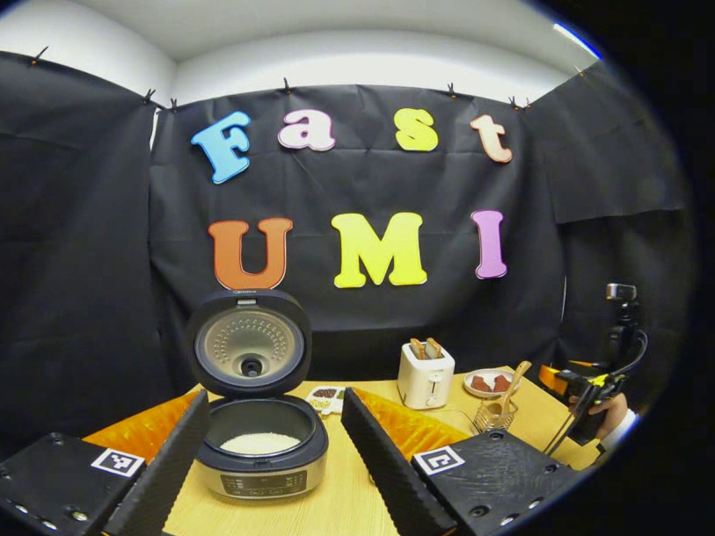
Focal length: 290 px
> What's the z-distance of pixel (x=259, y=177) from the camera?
95.2 cm
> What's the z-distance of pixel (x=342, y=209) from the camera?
100.4 cm
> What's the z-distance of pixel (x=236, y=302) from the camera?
39.6 cm
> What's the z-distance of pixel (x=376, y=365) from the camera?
100.3 cm
